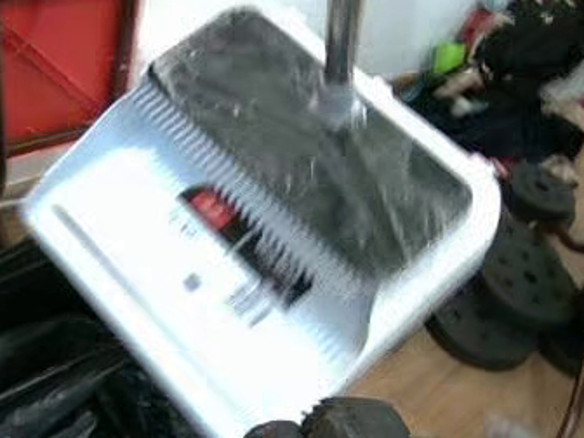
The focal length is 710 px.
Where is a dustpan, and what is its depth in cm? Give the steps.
Location: (256, 218)
Edge pixels: (177, 44), (416, 325)
Apparent size = sqrt((416 - 177)^2 + (325 - 44)^2) = 369 px
Actual size ≈ 28.7 cm
Distance from the camera = focal length * actual size / apparent size = 710 * 28.7 / 369 = 55.2 cm
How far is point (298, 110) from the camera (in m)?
0.533
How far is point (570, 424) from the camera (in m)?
1.050
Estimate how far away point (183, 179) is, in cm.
56.9
